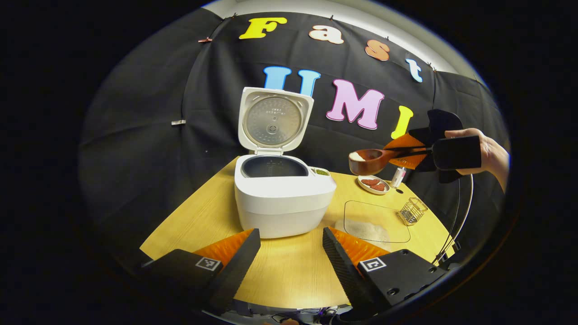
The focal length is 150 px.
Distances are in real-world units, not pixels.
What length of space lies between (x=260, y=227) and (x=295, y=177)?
0.150m

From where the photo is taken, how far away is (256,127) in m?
0.462

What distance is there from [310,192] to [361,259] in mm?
201

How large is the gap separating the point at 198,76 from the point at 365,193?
123.9 centimetres

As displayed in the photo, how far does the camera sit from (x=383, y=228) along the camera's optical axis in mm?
380

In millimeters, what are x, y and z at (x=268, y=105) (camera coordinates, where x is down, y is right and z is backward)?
(-220, -68, -421)

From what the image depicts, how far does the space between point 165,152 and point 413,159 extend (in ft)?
3.446

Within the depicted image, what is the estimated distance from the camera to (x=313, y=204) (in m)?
0.287

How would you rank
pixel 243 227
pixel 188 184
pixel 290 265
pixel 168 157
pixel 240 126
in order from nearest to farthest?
1. pixel 290 265
2. pixel 243 227
3. pixel 240 126
4. pixel 168 157
5. pixel 188 184

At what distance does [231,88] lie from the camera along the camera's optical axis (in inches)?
27.28

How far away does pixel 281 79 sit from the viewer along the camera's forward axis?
2.271ft

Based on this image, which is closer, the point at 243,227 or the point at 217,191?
the point at 243,227

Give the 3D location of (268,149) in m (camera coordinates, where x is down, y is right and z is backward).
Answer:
(-0.070, -0.077, -0.518)

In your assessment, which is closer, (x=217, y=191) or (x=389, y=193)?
(x=217, y=191)

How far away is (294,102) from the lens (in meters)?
0.434

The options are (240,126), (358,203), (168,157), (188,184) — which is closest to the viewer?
(240,126)

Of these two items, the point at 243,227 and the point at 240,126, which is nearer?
the point at 243,227

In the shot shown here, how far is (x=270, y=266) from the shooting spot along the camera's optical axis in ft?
0.815

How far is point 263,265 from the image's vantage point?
248 mm

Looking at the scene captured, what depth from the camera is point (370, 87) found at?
2.195ft

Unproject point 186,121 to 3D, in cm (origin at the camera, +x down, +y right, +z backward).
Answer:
(-31.6, -63.6, -69.1)

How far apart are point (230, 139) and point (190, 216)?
618 millimetres

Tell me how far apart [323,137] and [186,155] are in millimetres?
882
